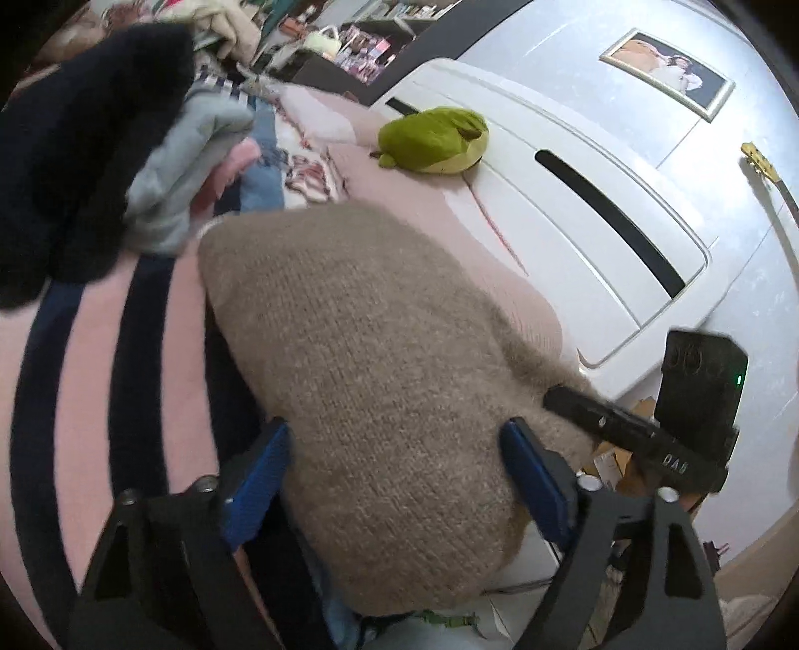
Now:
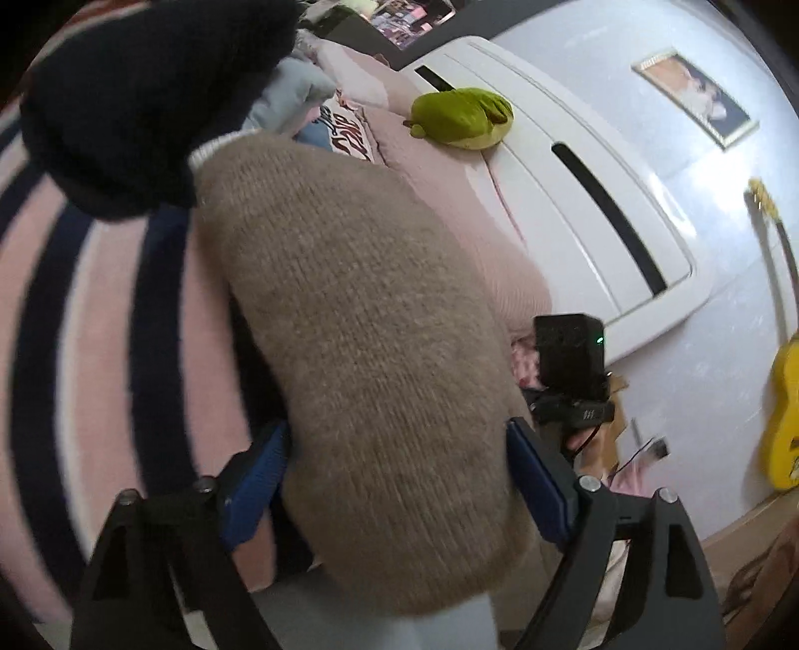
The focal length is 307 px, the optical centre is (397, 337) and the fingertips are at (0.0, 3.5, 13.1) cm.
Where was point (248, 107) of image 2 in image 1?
[144, 158]
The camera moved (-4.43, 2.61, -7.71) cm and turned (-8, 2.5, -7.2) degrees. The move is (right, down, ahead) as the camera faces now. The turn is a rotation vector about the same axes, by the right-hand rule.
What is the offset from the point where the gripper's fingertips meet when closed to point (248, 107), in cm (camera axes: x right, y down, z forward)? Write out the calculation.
Match in image 1: (144, 158)
Lens distortion: too large to triangulate
Depth ≈ 18.3 cm
Right of the camera ≈ -12.7 cm
Down from the camera ≈ -19.7 cm
Offset = (right, down, depth) − fingertips = (-12.7, -19.7, 18.3) − (0.0, 3.5, 13.1) = (-12.7, -23.2, 5.2) cm
Between the fingers? no
